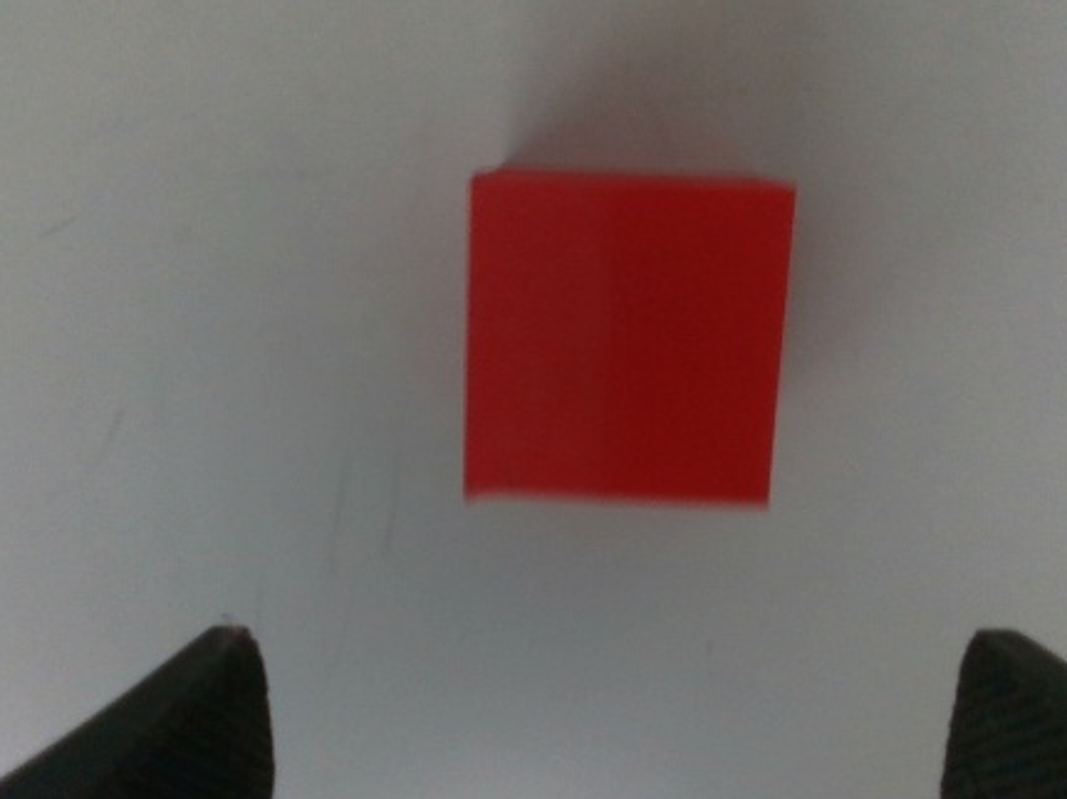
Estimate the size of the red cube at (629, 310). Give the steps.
Real span ≈ 4.8 cm
Edge pixels: (624, 497), (633, 176)
Apparent span = sqrt((633 - 624)^2 + (497 - 176)^2) = 321 px
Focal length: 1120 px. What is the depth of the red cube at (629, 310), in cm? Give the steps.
Distance from the camera = focal length * real span / apparent span = 1120 * 4.8 / 321 = 16.7 cm
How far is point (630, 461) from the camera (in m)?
0.171
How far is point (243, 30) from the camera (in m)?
0.208
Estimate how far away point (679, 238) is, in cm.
16.2
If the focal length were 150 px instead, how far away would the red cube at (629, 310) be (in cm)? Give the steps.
Distance from the camera = focal length * real span / apparent span = 150 * 4.8 / 321 = 2.2 cm
